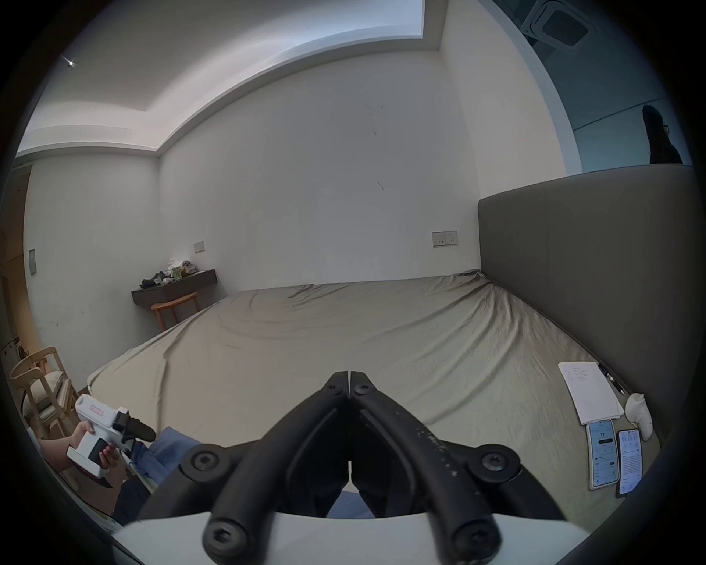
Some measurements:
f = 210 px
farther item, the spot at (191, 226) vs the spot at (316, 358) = The spot at (191, 226).
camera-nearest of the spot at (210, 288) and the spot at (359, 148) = The spot at (359, 148).
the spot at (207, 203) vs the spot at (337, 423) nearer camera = The spot at (337, 423).
